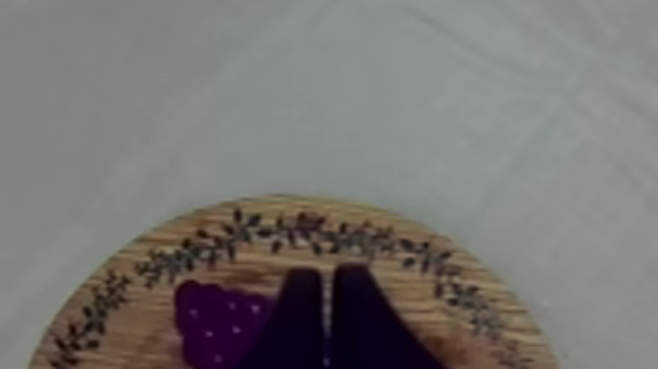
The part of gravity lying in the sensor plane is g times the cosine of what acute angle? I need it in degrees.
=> 69°
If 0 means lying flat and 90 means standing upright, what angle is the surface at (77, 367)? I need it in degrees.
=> 6°
